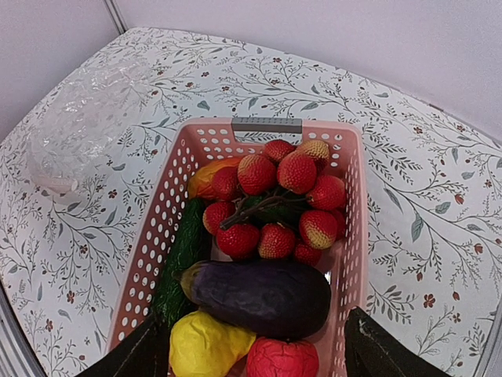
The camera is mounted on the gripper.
From the wrist cam's point of view, where is the pink basket located at <202, 140> relative to the gripper's aim, horizontally and vertically, in centimetres? Tell me briefly.
=> 6 cm to the left and 0 cm up.
Report the distance the cucumber located at <190, 247> lies ahead of the fingertips along the gripper's heading. (in centimetres) Tell me briefly.
=> 16 cm along the approach axis.
Is the eggplant located at <278, 298> right of the gripper or left of it? Tell me briefly.
=> The eggplant located at <278, 298>? right.
Is the pink basket located at <202, 140> beyond where the jaws end up after a 12 cm advance along their pointing direction?
=> Yes.
